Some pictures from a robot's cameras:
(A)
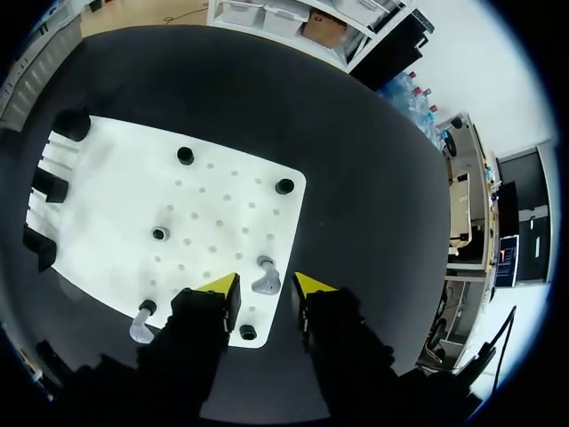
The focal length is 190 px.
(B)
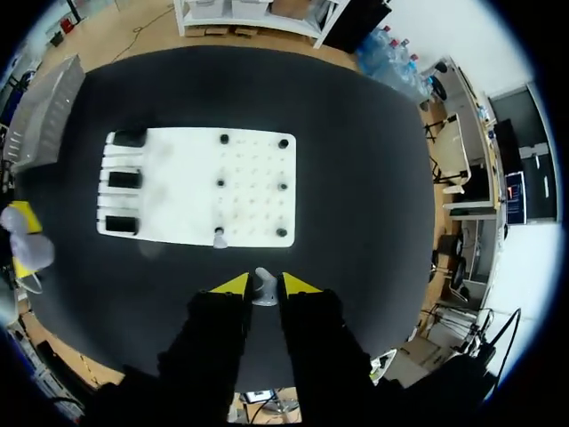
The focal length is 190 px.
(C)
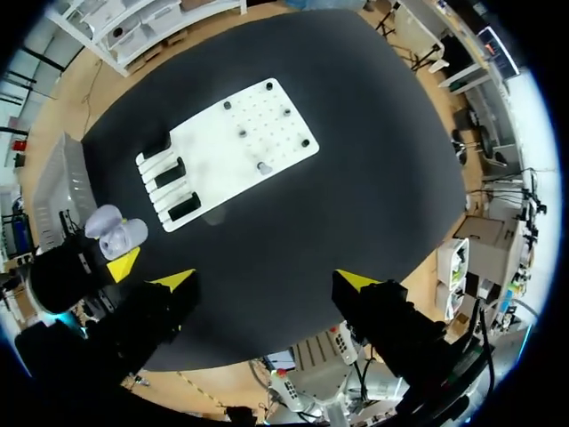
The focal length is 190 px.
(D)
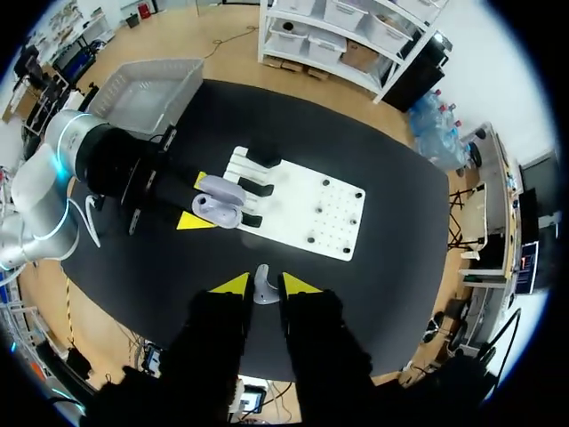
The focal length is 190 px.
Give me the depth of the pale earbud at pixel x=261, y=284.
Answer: 10.0 cm
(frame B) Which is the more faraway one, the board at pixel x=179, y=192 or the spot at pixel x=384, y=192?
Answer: the spot at pixel x=384, y=192
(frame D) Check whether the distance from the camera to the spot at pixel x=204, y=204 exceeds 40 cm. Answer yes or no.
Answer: no
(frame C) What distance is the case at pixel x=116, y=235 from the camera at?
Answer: 10.5 cm
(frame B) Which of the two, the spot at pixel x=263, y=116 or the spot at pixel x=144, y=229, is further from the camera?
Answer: the spot at pixel x=263, y=116
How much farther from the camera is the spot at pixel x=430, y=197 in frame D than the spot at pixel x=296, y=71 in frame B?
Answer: 14.5 cm
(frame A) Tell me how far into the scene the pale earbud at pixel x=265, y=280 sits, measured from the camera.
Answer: 10.9 cm
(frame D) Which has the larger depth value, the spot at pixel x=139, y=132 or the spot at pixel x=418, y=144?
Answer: the spot at pixel x=418, y=144
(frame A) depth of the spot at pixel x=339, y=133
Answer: 18.5 cm
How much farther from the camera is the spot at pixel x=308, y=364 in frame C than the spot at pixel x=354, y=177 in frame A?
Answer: 24.8 cm
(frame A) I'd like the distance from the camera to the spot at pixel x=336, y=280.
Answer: 16.3 cm
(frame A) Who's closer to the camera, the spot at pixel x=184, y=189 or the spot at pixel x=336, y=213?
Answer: the spot at pixel x=184, y=189
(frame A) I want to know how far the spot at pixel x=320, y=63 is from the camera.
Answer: 19.9 cm
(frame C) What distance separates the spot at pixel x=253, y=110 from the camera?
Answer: 28.1 cm
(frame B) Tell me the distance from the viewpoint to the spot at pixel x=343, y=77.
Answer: 29.0 cm
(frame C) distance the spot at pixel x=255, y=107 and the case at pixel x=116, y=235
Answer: 27.3 cm
